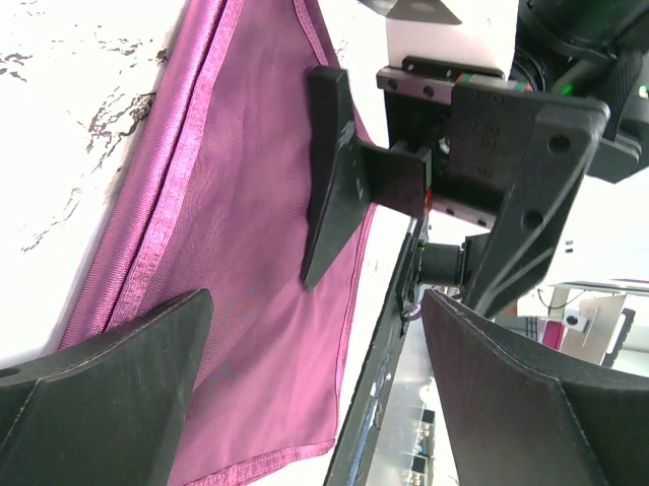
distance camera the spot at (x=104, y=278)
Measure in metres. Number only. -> 0.111
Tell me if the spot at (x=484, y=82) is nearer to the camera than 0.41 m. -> Yes
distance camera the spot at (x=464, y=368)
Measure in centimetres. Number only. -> 10.1
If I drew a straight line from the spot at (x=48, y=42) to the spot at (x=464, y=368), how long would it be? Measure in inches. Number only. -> 5.1
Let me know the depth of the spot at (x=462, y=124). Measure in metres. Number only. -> 0.185
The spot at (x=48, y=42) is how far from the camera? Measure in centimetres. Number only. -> 9.5
